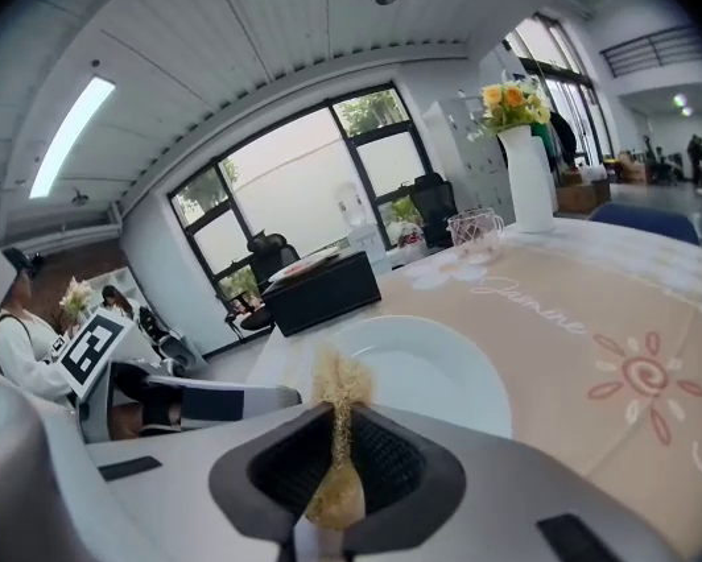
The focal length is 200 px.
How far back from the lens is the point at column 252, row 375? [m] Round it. 0.3
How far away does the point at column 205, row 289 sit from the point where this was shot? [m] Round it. 2.4
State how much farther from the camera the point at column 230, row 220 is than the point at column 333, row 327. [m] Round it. 2.2
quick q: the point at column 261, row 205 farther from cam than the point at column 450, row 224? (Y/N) Y
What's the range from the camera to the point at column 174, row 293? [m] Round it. 2.4
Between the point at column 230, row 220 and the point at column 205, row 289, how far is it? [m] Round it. 1.0
